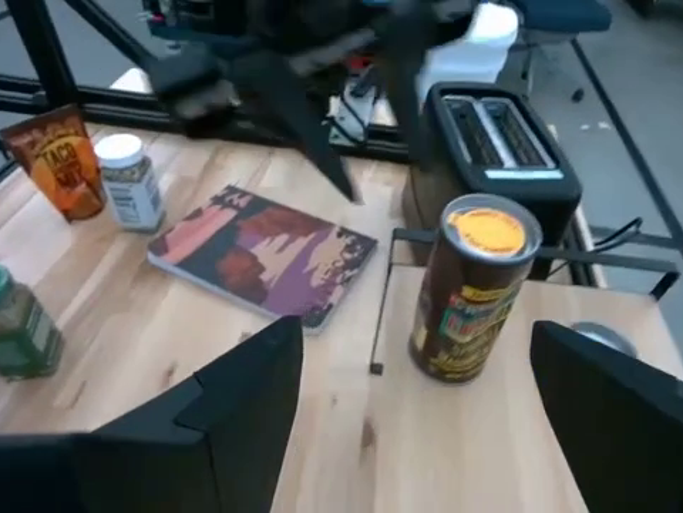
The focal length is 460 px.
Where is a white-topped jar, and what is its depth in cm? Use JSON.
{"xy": [125, 164], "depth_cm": 47.3}
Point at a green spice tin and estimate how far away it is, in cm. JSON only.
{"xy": [2, 321], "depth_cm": 35.0}
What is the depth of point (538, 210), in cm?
40.7
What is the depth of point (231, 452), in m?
0.07
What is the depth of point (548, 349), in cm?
9.7
